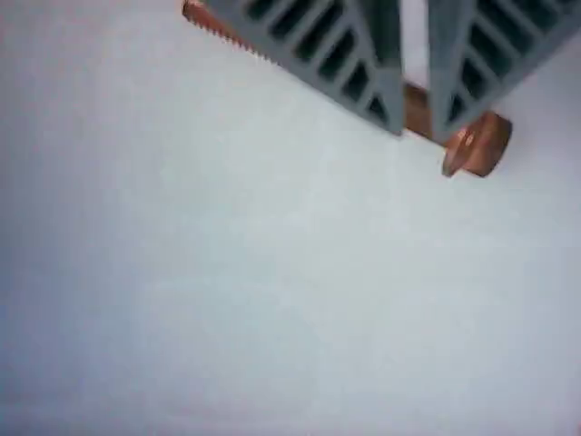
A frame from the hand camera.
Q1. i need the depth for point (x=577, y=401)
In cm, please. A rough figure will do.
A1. 17 centimeters

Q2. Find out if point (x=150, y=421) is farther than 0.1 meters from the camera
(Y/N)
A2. Y

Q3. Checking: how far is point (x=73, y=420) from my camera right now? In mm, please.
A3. 177 millimeters

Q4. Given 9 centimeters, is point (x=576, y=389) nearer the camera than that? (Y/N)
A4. N

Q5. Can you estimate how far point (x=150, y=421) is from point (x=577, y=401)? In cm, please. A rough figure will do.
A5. 18 centimeters

